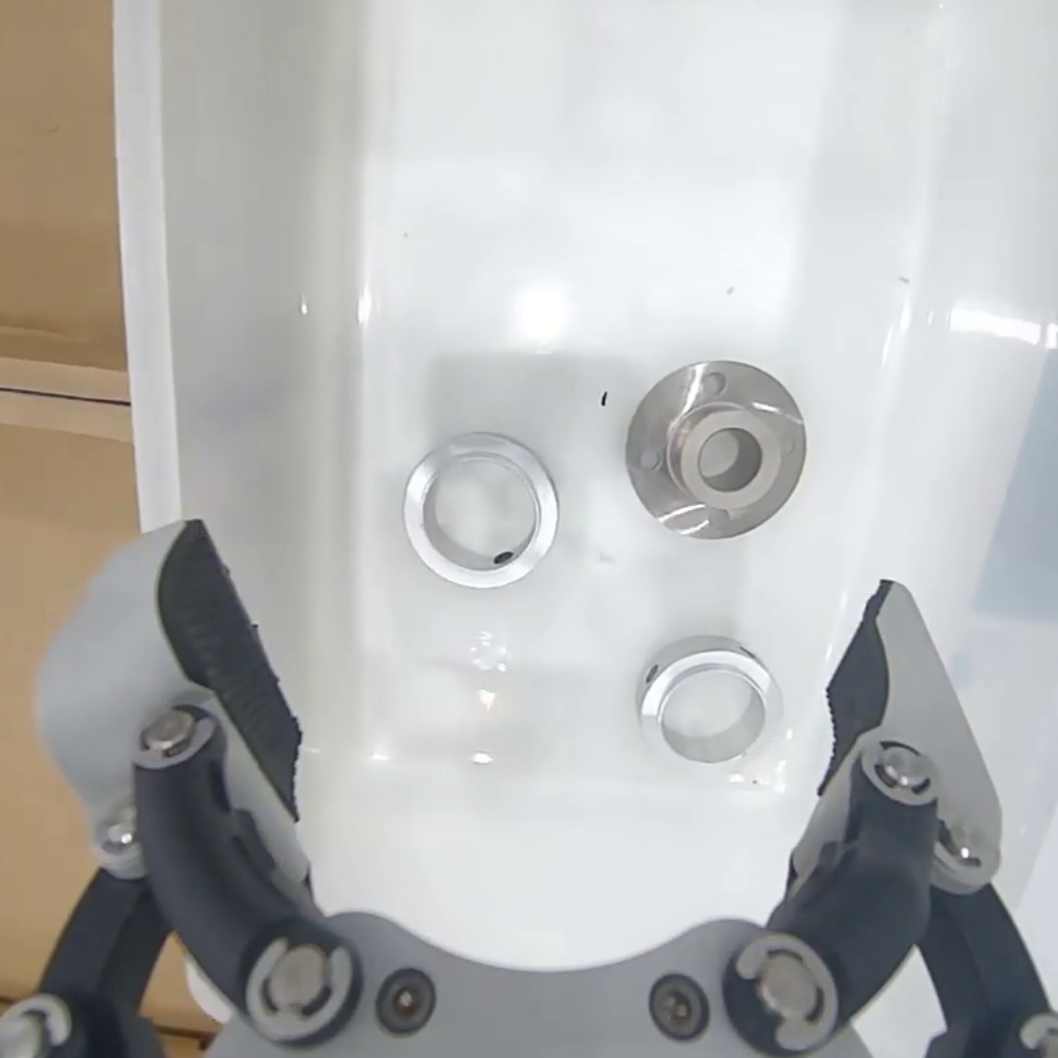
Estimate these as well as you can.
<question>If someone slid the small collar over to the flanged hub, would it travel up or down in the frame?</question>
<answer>Up</answer>
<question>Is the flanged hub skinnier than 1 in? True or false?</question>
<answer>False</answer>
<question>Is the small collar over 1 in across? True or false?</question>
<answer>True</answer>
